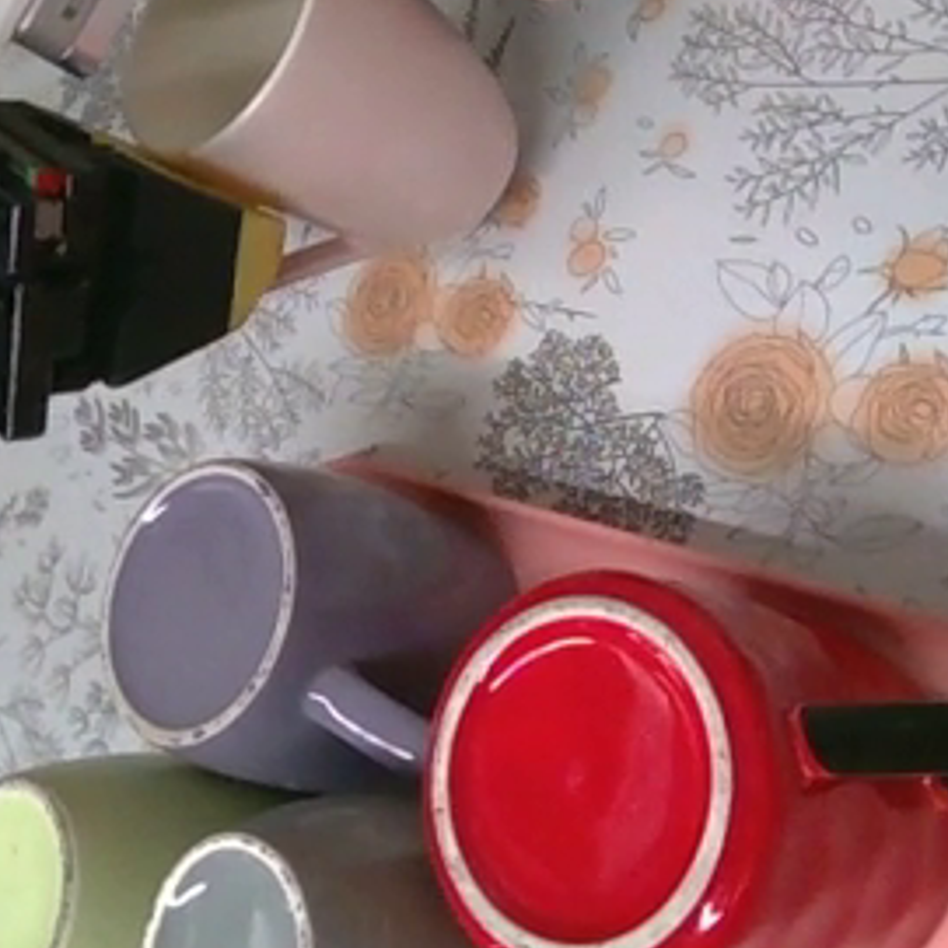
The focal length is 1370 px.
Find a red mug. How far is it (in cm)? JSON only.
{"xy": [694, 806], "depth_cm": 24.5}
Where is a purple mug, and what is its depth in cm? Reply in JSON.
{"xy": [299, 606], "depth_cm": 32.6}
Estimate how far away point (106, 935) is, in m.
0.321
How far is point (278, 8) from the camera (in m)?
0.390
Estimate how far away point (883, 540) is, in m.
0.329
